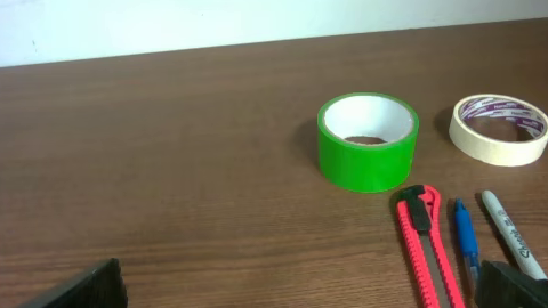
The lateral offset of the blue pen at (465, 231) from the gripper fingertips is 120 millimeters to the right.
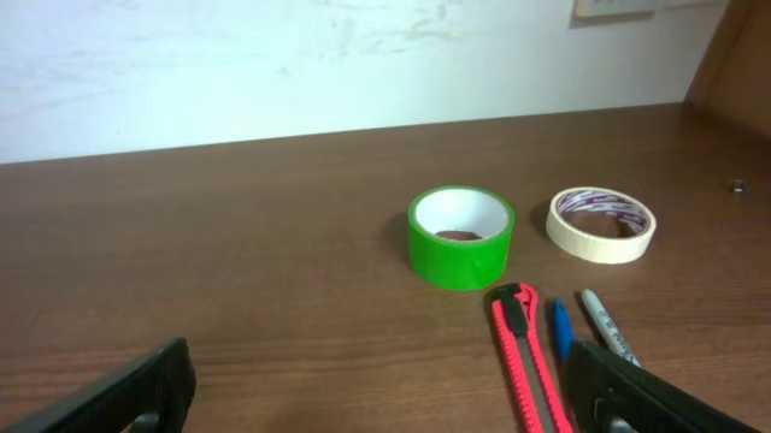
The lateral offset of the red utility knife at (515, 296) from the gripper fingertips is 104 millimeters to the right.
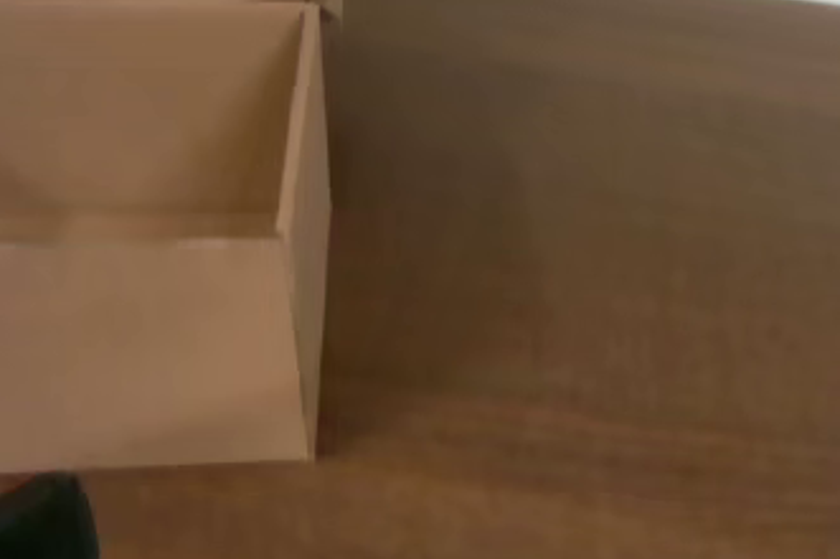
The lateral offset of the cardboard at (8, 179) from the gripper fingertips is 208 millimeters to the left.
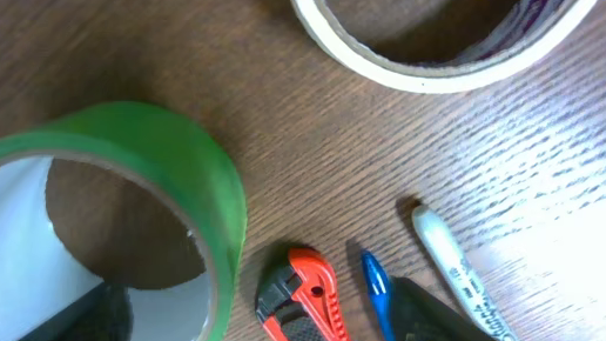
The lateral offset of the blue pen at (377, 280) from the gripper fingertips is 47 millimeters to the right.
